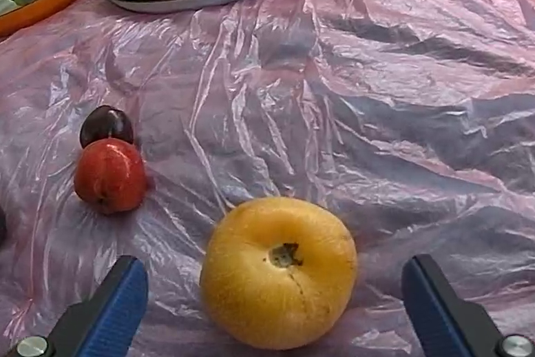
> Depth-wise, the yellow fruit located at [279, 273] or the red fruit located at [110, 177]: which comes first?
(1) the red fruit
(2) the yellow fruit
2
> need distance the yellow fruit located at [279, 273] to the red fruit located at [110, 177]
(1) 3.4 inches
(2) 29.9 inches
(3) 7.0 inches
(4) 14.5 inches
1
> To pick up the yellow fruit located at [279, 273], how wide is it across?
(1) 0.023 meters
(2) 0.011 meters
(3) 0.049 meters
3
